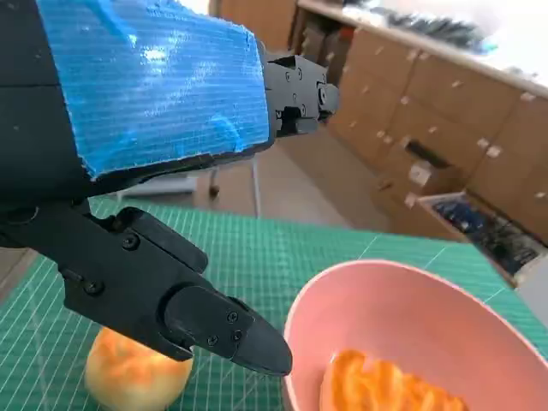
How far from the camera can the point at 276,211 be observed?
67.17 inches

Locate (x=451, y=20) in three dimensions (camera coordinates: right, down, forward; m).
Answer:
(1.052, -1.099, 1.956)

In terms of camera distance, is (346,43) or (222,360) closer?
(222,360)

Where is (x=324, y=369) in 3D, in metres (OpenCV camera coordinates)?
(0.041, 0.130, 0.269)

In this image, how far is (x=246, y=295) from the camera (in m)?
0.356

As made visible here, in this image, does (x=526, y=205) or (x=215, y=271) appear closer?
(x=215, y=271)

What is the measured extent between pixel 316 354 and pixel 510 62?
202.6cm

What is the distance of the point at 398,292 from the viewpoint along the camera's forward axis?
1.013 ft

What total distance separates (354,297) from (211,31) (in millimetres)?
273

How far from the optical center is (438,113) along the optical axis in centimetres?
184.7

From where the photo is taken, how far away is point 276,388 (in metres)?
0.280

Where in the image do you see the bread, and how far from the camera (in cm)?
(385, 390), 23.4 cm

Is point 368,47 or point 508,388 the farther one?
point 368,47

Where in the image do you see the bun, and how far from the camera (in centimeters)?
(129, 377), 22.3 centimeters

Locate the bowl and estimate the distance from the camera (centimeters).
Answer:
(445, 318), 30.1 centimeters

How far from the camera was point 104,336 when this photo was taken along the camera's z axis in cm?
24.0

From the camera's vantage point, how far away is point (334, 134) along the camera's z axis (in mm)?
2649

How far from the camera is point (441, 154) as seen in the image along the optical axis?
1.865 m

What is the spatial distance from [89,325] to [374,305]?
9.92 inches

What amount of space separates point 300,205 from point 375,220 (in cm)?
42.0
